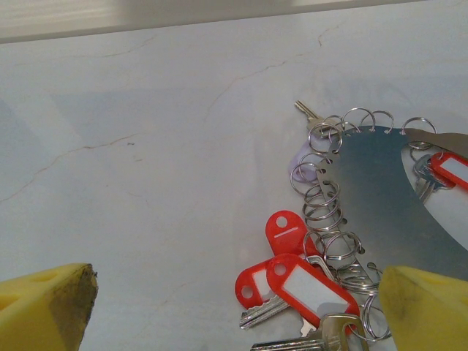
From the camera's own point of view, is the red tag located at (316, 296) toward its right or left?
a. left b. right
b.
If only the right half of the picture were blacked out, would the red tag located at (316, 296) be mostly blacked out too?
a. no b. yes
b.
